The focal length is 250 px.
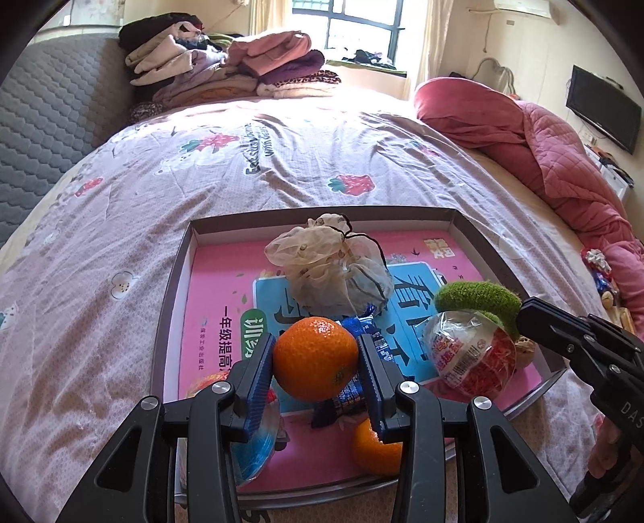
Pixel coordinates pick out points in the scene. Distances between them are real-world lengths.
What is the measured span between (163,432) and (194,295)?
146 millimetres

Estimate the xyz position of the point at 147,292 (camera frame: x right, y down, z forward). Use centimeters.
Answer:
(-15.2, 1.5, 18.4)

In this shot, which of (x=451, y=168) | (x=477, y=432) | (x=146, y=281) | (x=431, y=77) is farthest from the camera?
(x=431, y=77)

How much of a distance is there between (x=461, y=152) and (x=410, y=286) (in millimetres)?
481

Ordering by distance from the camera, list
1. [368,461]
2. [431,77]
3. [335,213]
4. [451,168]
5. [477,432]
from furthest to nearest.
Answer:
1. [431,77]
2. [451,168]
3. [335,213]
4. [368,461]
5. [477,432]

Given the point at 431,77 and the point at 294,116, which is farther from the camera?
the point at 431,77

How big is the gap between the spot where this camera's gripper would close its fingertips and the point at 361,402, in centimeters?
4.5

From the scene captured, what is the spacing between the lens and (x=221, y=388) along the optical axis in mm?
75

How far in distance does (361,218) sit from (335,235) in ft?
0.266

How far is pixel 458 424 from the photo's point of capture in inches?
2.39

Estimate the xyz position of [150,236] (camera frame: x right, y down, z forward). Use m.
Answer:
(-0.181, -0.043, 0.222)

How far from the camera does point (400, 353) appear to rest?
167 millimetres

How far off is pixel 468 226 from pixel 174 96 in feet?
3.946

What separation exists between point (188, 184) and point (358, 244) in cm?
25.9

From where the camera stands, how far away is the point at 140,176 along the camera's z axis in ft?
1.029

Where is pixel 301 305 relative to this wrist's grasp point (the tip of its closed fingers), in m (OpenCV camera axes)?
(-0.012, -0.014, 0.045)

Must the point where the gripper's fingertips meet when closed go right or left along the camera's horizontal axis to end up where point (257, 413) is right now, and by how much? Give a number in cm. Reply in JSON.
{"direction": "left", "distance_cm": 2.1}

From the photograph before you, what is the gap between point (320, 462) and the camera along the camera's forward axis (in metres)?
0.114

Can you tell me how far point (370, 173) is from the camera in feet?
1.184

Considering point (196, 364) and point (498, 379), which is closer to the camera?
point (498, 379)

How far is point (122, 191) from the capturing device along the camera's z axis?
28.4cm

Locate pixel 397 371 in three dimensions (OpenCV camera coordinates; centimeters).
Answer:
(3.1, 3.7, 8.8)

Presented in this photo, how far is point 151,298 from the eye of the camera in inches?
7.15

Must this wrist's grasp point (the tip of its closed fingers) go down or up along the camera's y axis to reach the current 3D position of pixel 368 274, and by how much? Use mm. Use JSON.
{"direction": "up", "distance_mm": 36}

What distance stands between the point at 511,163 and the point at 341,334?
798 mm

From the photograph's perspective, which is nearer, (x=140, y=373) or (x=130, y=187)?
(x=140, y=373)

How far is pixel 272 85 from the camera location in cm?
80.5
